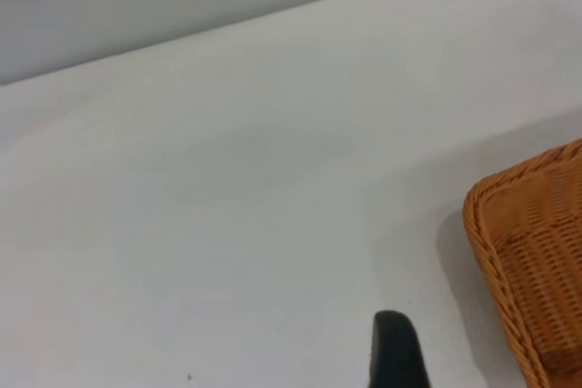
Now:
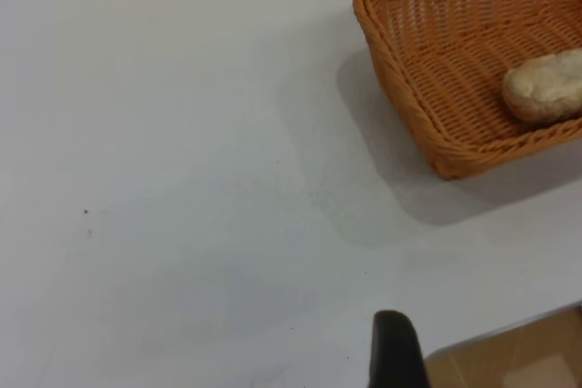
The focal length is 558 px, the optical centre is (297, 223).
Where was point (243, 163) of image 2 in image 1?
[337, 335]
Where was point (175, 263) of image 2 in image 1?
out of view
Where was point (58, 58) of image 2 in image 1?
[163, 198]
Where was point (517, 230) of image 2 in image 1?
out of view
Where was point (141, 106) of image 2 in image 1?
[240, 260]
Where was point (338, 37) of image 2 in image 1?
[442, 189]
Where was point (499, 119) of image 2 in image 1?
out of view
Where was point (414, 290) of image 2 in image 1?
out of view
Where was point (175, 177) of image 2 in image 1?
[271, 345]
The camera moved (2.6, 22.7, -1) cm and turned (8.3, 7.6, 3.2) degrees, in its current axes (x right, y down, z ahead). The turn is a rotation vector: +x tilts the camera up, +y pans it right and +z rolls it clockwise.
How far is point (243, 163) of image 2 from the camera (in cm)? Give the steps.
In image 1: (337, 335)
Lens distortion: small
Corrected for the turn = (337, 335) rotated by (-8.3, -7.6, -3.2) degrees = (272, 422)
Parallax in y = 422 - 163 = 259 px
Pixels from centre = 422 - 223 = 199 px
Depth = (focal length · move down - pixels from centre · move ahead) / parallax = (558 · 22.7 - 199 · (-1)) / 259 = (12666.6 - (-199)) / 259 = 12865.6 / 259 = 49.7 cm
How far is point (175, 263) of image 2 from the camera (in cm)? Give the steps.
In image 1: out of view, so can't triangulate
Estimated depth ≈ 45.4 cm
